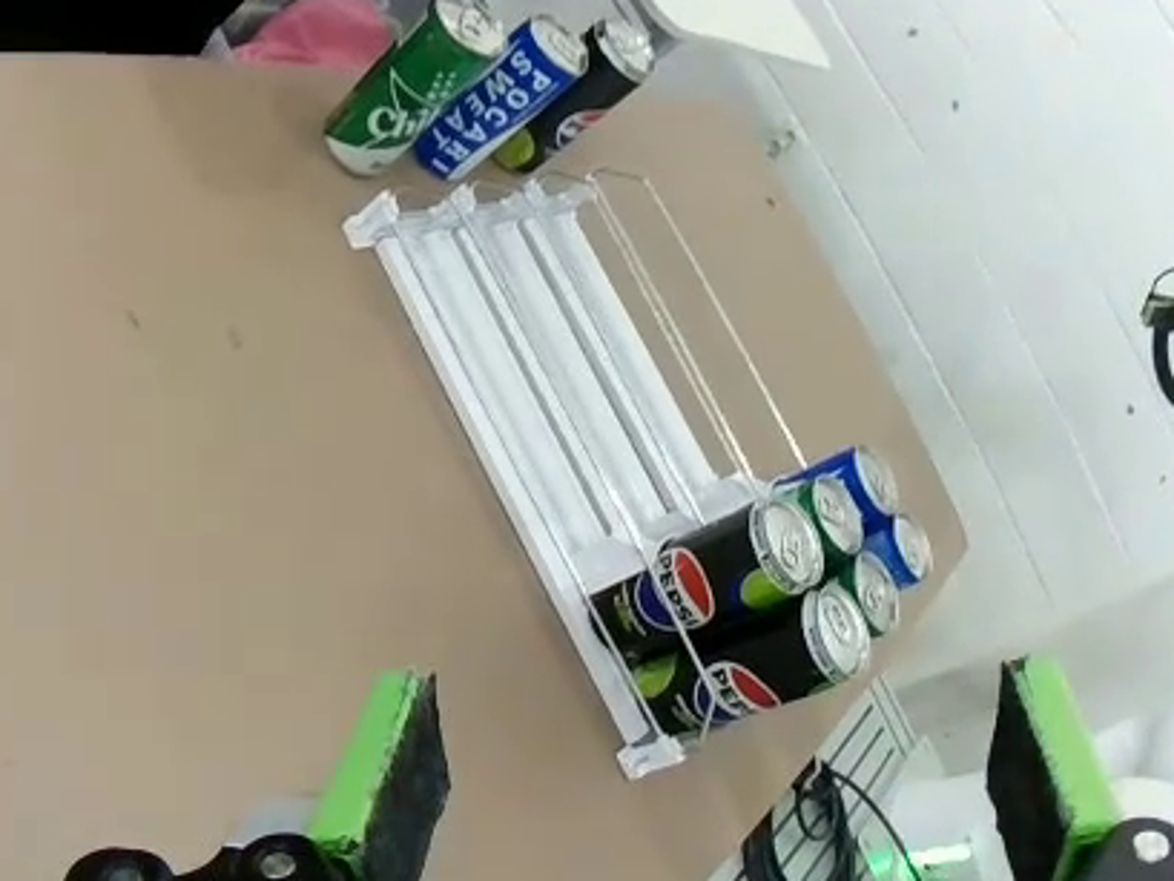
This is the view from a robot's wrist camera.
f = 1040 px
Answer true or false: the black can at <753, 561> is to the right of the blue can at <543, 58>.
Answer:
true
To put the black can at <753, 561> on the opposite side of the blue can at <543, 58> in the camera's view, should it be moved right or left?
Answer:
left
